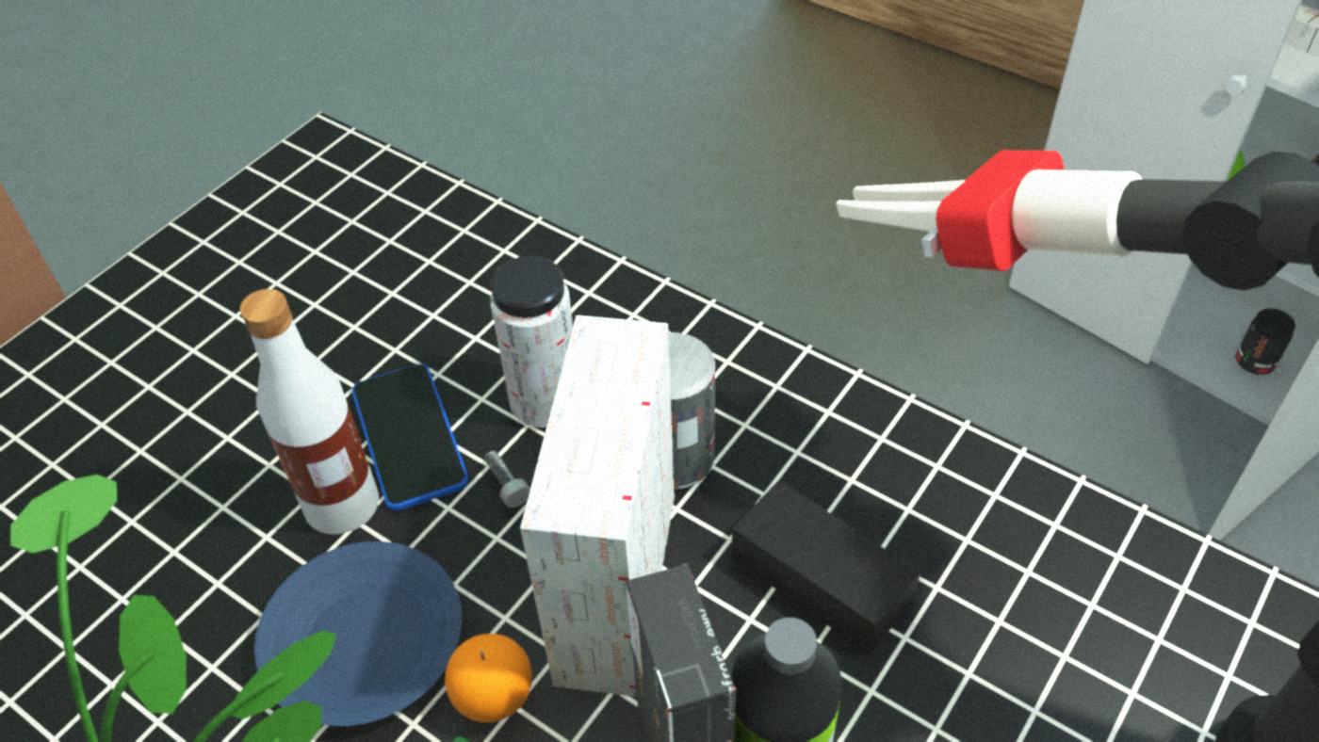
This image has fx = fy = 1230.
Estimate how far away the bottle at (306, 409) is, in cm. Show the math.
Physical size ≈ 5.8 cm
Edge pixels: (265, 425), (344, 396)
Size in pixels = √((344 - 265)² + (425 - 396)²) = 84 px
Depth = focal length × physical size / size in pixels = 1230 × 5.8 / 84 = 84.9 cm
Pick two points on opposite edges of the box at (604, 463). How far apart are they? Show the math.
Physical size ≈ 26.5 cm
Edge pixels: (567, 687), (629, 320)
Size in pixels = √((629 - 567)² + (687 - 320)²) = 372 px
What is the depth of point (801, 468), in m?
1.003
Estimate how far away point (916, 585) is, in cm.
89.8
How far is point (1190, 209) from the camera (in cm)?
66.3
